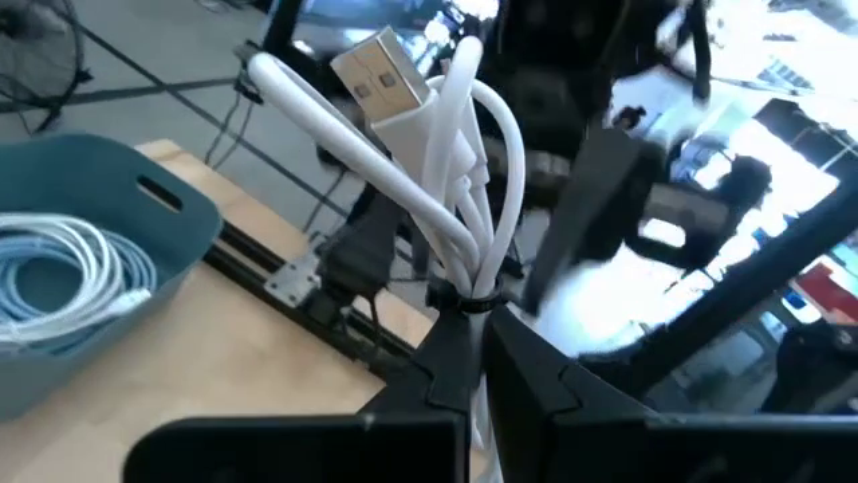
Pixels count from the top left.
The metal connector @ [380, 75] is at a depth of 3 in.
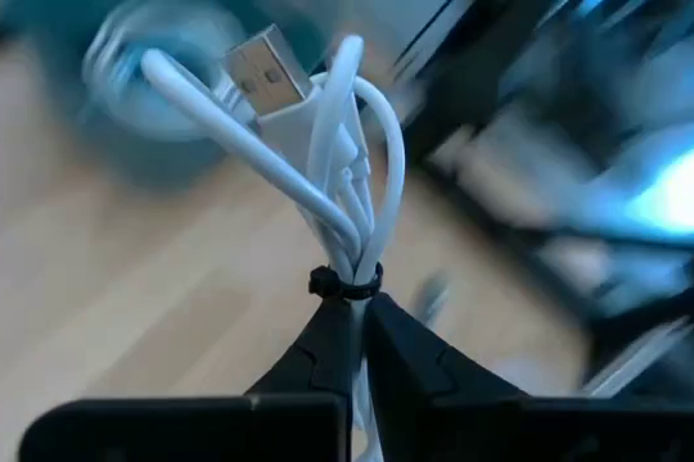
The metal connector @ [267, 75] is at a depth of 3 in.
